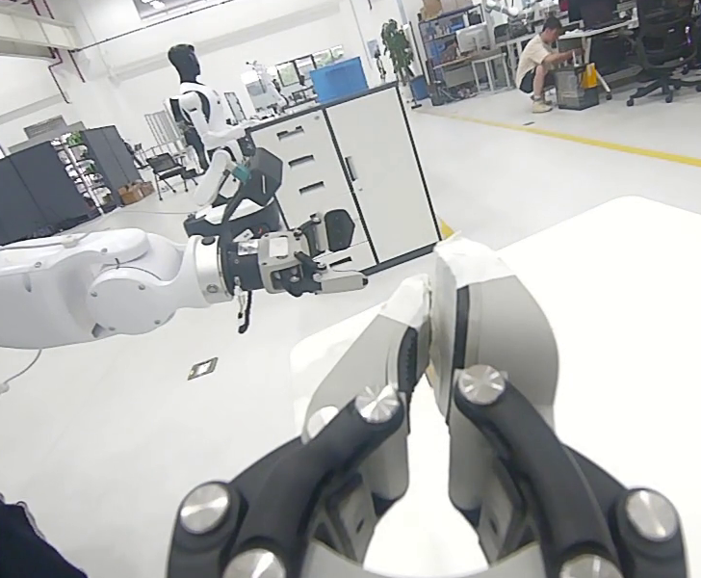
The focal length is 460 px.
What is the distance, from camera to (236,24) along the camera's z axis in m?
5.49

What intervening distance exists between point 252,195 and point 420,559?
353 millimetres

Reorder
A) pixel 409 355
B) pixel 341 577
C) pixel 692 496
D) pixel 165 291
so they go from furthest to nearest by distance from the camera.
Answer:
pixel 165 291 > pixel 692 496 > pixel 409 355 > pixel 341 577

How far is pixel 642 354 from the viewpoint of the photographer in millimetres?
400

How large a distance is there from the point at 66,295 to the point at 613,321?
54.8cm

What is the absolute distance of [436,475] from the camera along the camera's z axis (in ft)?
1.27

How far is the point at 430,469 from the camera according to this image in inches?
15.53

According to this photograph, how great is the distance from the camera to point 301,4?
544.5 centimetres

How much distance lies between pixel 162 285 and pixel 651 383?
1.529 ft

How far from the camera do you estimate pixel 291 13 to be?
546.6cm

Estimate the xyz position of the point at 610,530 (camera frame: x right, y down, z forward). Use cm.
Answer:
(3.9, 3.6, 6.7)

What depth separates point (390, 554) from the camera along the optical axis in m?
0.35

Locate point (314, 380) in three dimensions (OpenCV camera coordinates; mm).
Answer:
(-46, 107, 585)

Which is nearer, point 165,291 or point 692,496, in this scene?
point 692,496

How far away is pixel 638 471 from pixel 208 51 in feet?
20.89

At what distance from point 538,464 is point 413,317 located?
0.134ft

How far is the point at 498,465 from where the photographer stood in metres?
0.08

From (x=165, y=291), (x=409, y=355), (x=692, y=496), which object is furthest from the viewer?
(x=165, y=291)

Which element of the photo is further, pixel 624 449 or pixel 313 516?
pixel 624 449

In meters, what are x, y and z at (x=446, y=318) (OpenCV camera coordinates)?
(0.021, 0.006, 0.105)

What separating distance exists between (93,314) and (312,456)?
19.02 inches

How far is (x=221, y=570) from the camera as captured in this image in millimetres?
67
